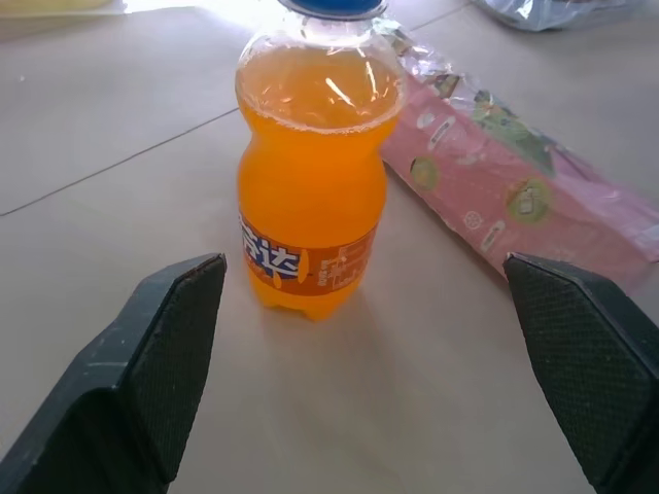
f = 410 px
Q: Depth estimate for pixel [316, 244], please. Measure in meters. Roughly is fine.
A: Somewhere near 0.15m.
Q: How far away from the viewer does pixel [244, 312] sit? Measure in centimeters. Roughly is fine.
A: 20cm from the camera.
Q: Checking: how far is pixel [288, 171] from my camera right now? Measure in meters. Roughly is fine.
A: Depth: 0.13m.
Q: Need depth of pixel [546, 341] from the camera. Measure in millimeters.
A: Looks like 83mm.
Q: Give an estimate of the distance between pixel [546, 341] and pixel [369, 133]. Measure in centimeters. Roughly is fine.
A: 7cm or so.
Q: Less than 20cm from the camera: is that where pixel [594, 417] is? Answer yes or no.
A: Yes.
